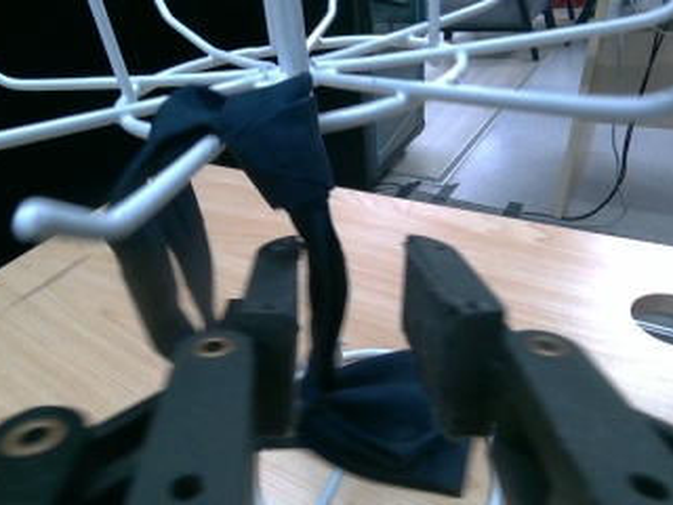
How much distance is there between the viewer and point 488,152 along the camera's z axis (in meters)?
1.906

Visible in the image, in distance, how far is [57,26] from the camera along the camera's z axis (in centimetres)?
76.9

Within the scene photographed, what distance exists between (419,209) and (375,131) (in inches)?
48.03

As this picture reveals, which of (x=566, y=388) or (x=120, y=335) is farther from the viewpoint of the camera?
(x=120, y=335)

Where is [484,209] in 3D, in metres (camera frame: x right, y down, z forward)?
(0.503, -0.147, 1.578)

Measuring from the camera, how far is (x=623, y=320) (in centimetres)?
30.5

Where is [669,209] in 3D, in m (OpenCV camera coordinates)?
(1.028, -0.133, 1.448)

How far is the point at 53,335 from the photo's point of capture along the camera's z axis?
352 millimetres

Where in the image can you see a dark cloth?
(293, 148)

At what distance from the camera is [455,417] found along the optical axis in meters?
0.081

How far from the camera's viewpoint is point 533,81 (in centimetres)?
250.7

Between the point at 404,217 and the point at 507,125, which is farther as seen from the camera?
the point at 507,125

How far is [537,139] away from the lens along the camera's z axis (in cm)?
194.2

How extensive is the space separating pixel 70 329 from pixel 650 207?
1.652 metres

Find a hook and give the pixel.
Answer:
[112, 207]

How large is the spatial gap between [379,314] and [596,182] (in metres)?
1.564

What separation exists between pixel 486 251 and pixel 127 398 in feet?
0.951

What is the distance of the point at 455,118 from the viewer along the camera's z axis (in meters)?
2.231

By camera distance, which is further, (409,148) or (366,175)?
(409,148)
